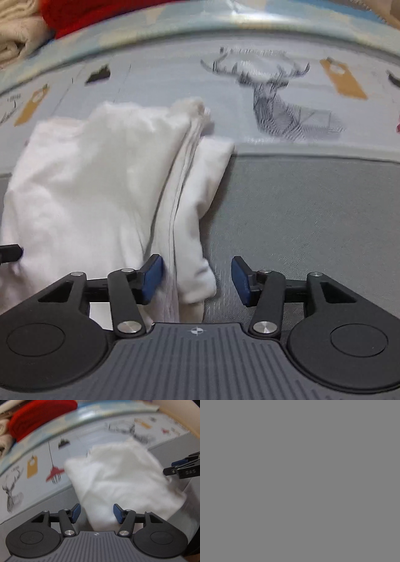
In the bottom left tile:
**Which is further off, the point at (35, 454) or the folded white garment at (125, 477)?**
the point at (35, 454)

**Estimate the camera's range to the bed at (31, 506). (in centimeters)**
23.4 cm

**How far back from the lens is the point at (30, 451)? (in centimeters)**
38.7 cm

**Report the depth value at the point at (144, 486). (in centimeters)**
18.8 cm

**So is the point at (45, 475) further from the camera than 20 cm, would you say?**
yes

